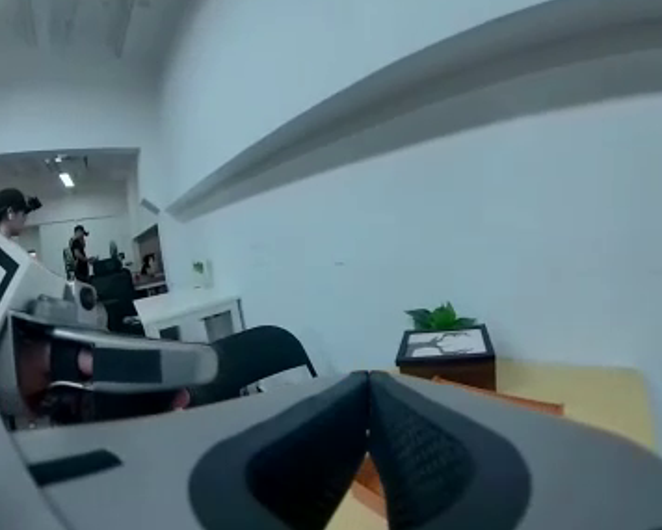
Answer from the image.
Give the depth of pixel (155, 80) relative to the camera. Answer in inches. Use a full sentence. The range from the camera to pixel (155, 80) is 92.4 in.
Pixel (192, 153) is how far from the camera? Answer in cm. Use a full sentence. From the viewpoint of this photo, pixel (192, 153) is 168.0 cm away.
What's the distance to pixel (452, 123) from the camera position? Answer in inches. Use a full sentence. From where the picture was taken, pixel (452, 123) is about 24.3 in away.
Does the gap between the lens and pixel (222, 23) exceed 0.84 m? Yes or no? yes
